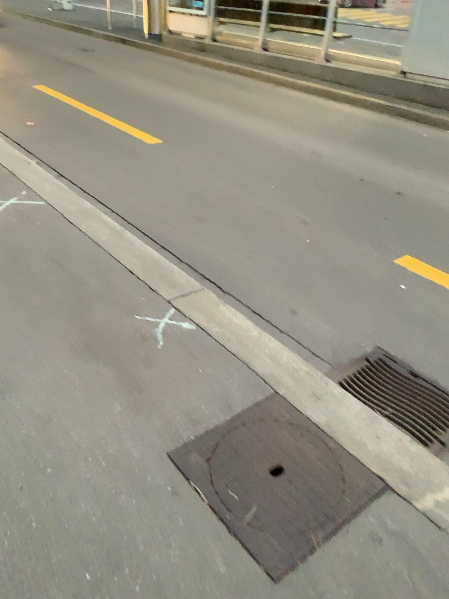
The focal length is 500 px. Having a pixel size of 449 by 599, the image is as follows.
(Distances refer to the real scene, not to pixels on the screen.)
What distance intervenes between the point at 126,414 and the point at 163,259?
1.28 metres

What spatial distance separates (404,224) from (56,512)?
3088 mm

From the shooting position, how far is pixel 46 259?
107 inches

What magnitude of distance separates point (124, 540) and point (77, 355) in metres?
0.84

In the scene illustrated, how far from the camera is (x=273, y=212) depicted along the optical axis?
3684 millimetres

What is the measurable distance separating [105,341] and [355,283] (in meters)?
1.51

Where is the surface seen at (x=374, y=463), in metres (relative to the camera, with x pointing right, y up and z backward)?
(0.52, -0.59, -1.72)

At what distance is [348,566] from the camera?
1.38m

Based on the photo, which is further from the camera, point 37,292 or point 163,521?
point 37,292

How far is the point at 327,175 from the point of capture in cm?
447

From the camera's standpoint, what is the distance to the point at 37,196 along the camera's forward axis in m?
3.50

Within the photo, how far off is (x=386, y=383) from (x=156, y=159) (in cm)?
320

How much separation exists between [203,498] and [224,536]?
0.14m

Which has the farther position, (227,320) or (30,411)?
(227,320)

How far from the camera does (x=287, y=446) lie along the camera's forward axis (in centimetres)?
174

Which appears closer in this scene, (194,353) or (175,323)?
(194,353)

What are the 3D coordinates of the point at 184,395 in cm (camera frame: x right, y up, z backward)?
(-15, -39, -190)

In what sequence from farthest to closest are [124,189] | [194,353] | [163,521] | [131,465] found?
[124,189], [194,353], [131,465], [163,521]

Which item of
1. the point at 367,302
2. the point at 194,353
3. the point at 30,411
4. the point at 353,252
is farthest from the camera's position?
the point at 353,252

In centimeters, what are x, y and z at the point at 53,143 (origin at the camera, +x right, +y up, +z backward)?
(-163, 144, -476)

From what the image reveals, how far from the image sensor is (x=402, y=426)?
202cm

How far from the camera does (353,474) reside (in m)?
1.66

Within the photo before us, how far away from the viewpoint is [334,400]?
6.46 feet
